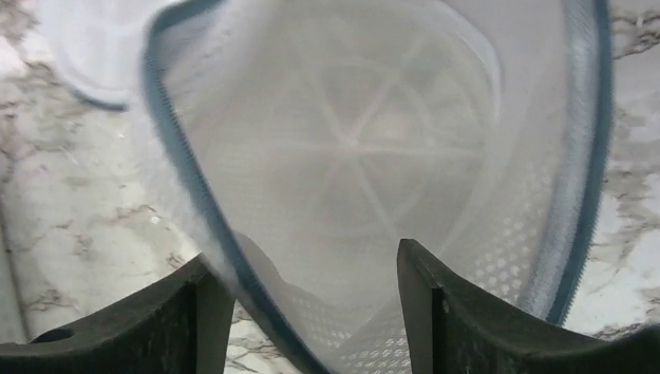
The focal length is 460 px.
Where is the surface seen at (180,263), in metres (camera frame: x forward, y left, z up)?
(0.274, 0.090, -0.046)

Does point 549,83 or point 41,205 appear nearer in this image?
point 549,83

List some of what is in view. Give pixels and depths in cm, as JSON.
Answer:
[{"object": "empty laundry bag", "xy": [352, 147], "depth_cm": 24.2}]

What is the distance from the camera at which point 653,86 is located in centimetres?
22.0

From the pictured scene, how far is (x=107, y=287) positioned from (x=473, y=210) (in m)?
0.224

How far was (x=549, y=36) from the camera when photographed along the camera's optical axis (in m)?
0.219

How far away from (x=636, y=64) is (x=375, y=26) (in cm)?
12.9

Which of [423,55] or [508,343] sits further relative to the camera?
[423,55]

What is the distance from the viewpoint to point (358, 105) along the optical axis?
0.239 metres

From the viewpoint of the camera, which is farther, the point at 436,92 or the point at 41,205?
the point at 41,205

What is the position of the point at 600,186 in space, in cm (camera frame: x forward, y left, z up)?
(23.2, -13.9, 0.0)

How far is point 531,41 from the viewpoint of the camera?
0.220 m

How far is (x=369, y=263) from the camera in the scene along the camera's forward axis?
0.795 feet

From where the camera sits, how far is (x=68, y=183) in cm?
27.6

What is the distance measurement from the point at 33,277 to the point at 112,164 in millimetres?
95

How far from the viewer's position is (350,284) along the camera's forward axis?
239 millimetres

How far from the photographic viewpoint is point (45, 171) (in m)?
0.277

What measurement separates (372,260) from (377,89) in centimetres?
9.0
